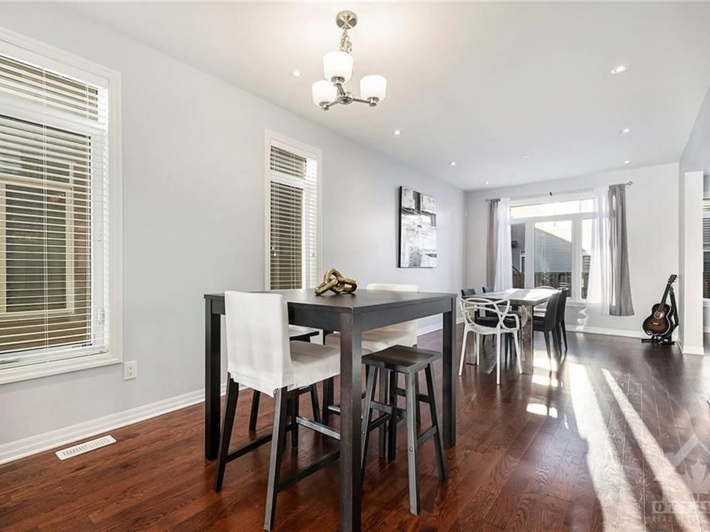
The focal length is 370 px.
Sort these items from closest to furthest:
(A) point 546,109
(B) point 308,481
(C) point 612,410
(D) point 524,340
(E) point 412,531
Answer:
(E) point 412,531 < (B) point 308,481 < (C) point 612,410 < (A) point 546,109 < (D) point 524,340

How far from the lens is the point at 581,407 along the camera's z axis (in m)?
2.87

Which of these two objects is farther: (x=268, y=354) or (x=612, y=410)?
(x=612, y=410)

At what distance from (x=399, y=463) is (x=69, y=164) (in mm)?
2650

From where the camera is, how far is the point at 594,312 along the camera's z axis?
629 cm

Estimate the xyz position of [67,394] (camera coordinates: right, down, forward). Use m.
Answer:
(-1.77, 0.79, 2.25)

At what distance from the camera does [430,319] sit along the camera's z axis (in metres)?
6.30

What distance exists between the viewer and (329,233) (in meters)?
4.20

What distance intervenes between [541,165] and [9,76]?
6018 millimetres

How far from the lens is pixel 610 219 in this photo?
609 cm

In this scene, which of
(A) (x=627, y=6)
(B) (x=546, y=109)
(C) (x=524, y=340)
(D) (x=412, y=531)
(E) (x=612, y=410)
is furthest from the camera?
(C) (x=524, y=340)

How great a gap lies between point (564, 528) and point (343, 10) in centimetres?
281

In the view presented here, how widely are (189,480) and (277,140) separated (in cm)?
287

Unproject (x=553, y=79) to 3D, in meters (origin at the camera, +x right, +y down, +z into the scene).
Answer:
(1.61, -1.52, 3.09)

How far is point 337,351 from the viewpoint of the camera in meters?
1.90

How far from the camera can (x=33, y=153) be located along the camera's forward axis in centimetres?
214

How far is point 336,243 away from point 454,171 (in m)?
2.81

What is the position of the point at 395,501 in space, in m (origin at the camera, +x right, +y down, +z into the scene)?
(0.18, 1.06, 1.69)

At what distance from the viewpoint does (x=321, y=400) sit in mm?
2986

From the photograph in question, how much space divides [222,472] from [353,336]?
986mm

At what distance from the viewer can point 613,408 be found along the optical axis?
2.86 metres

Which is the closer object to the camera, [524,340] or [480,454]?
[480,454]
